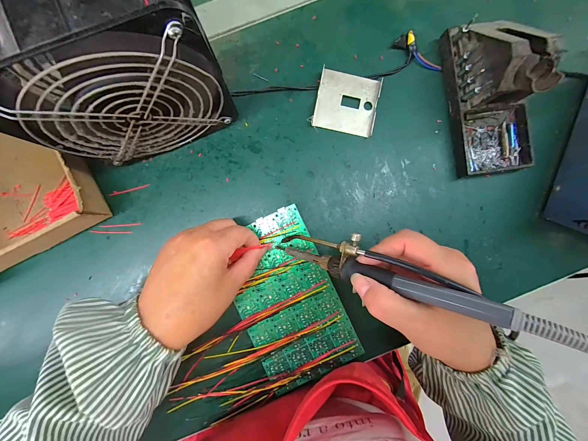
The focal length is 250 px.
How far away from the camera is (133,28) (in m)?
0.135

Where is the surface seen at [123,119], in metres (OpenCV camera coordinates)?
(-0.135, -0.080, 0.197)

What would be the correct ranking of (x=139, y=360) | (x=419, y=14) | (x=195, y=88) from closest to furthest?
(x=139, y=360) < (x=195, y=88) < (x=419, y=14)

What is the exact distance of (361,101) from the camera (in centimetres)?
28.3

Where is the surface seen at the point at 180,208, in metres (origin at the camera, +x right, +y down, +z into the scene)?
(-0.128, -0.014, 0.280)

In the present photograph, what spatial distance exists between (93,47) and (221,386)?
31.2cm

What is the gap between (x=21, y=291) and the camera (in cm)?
27.8

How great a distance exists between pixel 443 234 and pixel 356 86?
0.196 meters

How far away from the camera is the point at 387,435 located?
8.15 inches

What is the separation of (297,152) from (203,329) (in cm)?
20.0

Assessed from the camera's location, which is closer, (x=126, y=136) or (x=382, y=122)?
(x=126, y=136)

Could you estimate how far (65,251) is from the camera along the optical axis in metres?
0.274

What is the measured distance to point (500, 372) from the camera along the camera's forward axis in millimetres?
175

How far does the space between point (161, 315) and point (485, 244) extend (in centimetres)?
33.5

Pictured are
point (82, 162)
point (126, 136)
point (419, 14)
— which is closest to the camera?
point (126, 136)

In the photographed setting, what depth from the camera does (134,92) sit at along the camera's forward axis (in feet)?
0.571

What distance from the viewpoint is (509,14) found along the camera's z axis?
11.54 inches

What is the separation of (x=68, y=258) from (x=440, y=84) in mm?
465

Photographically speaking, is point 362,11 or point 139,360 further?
point 362,11

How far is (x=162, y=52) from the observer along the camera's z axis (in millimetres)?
152

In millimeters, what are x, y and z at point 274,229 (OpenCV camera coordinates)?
(-21, 10, 266)

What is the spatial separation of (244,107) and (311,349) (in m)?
0.276
